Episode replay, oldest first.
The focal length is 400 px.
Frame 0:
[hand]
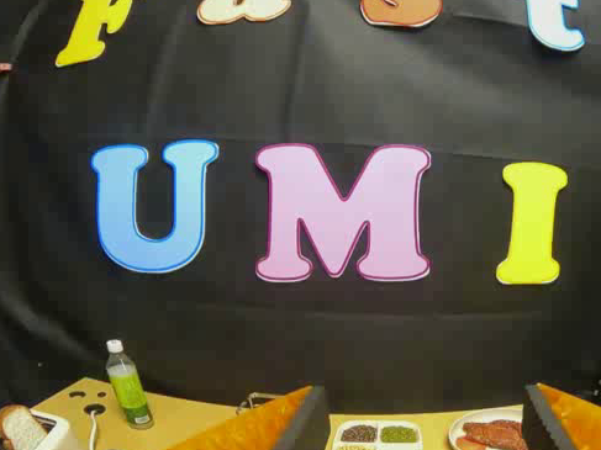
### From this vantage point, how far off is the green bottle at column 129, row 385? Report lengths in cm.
Measured from the camera, the green bottle at column 129, row 385 is 70 cm away.

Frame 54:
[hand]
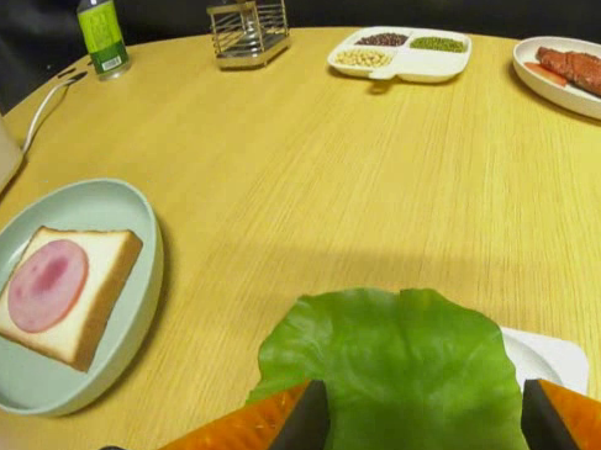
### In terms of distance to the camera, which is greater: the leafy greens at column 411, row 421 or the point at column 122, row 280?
Of the leafy greens at column 411, row 421 and the point at column 122, row 280, the one sitting further away is the point at column 122, row 280.

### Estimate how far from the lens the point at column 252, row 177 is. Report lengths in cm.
The point at column 252, row 177 is at a depth of 33 cm.

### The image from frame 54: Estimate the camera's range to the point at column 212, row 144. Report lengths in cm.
The point at column 212, row 144 appears at a camera distance of 39 cm.

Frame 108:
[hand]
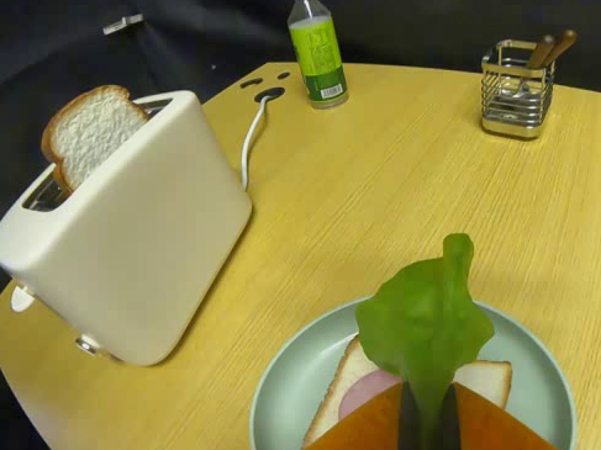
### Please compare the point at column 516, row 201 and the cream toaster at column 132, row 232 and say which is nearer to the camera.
Between the point at column 516, row 201 and the cream toaster at column 132, row 232, the one that comes first in depth is the cream toaster at column 132, row 232.

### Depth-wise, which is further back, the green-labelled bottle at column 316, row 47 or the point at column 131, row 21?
Of the green-labelled bottle at column 316, row 47 and the point at column 131, row 21, the one sitting further away is the point at column 131, row 21.

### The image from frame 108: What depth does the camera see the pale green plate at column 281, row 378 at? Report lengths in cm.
The pale green plate at column 281, row 378 appears at a camera distance of 27 cm.

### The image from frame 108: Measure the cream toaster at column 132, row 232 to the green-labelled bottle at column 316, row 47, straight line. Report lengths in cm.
The 3D distance between the cream toaster at column 132, row 232 and the green-labelled bottle at column 316, row 47 comes to 39 cm.

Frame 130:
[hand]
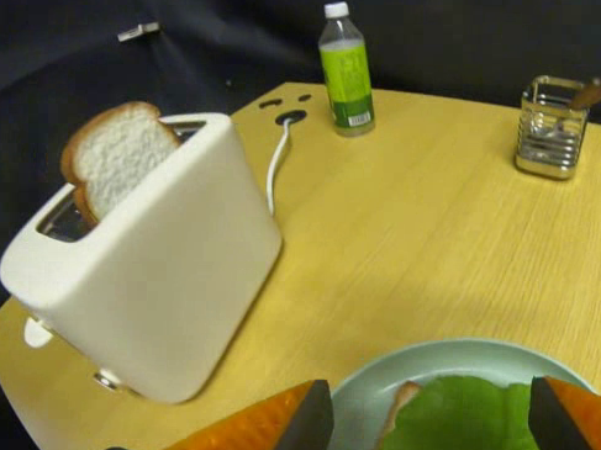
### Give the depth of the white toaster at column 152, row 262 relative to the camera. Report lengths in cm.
The distance between the lens and the white toaster at column 152, row 262 is 26 cm.

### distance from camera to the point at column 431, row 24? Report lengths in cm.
Seen from the camera, the point at column 431, row 24 lies at a depth of 57 cm.

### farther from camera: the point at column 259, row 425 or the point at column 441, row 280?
Of the two, the point at column 259, row 425 and the point at column 441, row 280, the farther is the point at column 441, row 280.

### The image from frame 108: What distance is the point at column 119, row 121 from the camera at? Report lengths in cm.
Along the camera's viewing axis, the point at column 119, row 121 is 31 cm out.

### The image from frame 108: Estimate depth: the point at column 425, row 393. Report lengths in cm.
The depth of the point at column 425, row 393 is 13 cm.

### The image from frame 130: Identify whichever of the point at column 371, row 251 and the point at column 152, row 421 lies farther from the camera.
Comparing the point at column 152, row 421 and the point at column 371, row 251, the more distant object is the point at column 371, row 251.

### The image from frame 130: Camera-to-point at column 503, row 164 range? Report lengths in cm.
The camera is separated from the point at column 503, row 164 by 45 cm.

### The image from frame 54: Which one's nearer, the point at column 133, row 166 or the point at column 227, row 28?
Of the point at column 133, row 166 and the point at column 227, row 28, nearest the camera position is the point at column 133, row 166.

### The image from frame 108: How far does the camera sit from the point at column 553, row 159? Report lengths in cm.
Seen from the camera, the point at column 553, row 159 lies at a depth of 38 cm.

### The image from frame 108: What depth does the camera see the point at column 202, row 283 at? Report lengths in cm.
The picture puts the point at column 202, row 283 at a depth of 37 cm.

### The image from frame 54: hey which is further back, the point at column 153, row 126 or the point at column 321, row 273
Of the point at column 153, row 126 and the point at column 321, row 273, the more remote from the camera is the point at column 153, row 126.

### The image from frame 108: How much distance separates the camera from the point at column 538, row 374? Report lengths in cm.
The distance from the camera to the point at column 538, row 374 comes out to 21 cm.

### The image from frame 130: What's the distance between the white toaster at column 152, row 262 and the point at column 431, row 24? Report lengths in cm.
The point at column 431, row 24 lies at a distance from the white toaster at column 152, row 262 of about 59 cm.

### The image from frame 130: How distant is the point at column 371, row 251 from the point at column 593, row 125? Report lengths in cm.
From the point at column 593, row 125 to the point at column 371, row 251 it is 43 cm.

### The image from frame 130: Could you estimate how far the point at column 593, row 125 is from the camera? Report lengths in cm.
In camera coordinates, the point at column 593, row 125 has a depth of 48 cm.

